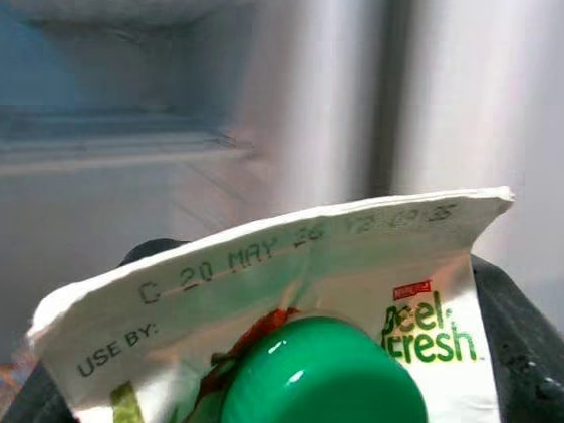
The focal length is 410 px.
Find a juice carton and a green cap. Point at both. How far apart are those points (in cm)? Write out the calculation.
Juice carton: pixel (297, 309), depth ≈ 6.5 cm
Green cap: pixel (324, 394), depth ≈ 5.7 cm
Gap across the image ≈ 1.0 cm
Depth gap = 6.5 − 5.7 = 0.8 cm
Distance = √(gap across the image² + depth gap²) = √(1.0² + 0.8²) = 1.3 cm
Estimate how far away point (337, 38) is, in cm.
20.3
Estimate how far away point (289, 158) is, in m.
0.27
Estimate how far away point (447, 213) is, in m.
0.06
